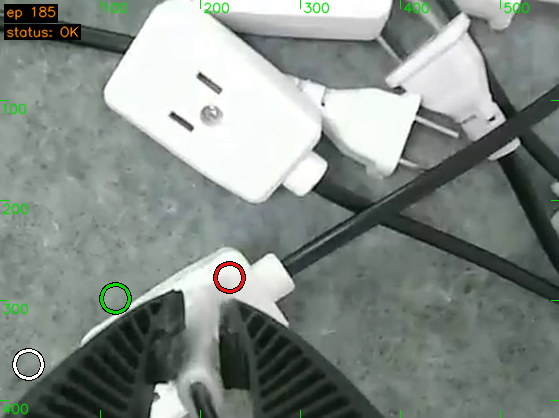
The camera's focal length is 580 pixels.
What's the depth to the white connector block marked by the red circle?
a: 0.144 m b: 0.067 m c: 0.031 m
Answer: a
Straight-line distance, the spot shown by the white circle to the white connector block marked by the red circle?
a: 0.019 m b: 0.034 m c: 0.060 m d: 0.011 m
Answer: c
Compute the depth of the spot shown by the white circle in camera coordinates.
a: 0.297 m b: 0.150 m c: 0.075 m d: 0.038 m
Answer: b
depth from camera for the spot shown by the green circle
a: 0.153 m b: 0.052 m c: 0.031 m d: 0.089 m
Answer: a
